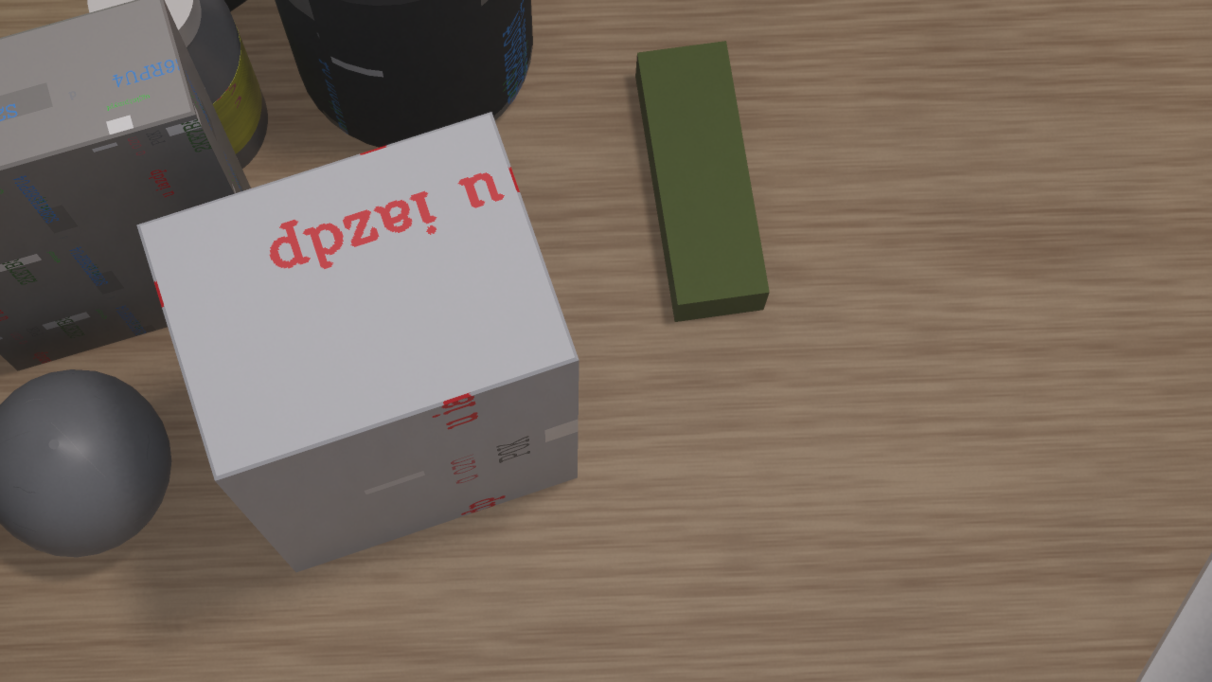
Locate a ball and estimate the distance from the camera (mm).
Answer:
[80,462], 622 mm

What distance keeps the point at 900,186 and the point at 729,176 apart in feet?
0.203

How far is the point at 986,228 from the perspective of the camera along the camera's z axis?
0.702 meters

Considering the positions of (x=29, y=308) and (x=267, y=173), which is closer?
(x=29, y=308)

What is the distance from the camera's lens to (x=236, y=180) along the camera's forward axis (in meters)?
0.621

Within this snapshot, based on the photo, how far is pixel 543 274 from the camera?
1.741ft

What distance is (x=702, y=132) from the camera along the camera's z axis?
0.686 metres

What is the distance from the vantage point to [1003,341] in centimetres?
69.2

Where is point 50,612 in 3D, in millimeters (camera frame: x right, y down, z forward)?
(-173, 84, 666)

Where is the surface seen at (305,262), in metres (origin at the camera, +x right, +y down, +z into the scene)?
(-0.074, -0.019, 0.530)

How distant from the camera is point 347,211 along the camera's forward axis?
21.01 inches

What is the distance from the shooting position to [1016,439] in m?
0.684

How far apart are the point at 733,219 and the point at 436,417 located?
0.582 ft

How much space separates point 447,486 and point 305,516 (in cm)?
4.7

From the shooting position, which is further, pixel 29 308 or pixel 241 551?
pixel 241 551

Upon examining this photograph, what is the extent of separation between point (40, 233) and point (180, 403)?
0.119 metres

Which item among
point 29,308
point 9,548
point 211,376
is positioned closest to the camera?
point 211,376

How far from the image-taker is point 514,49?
2.189 feet
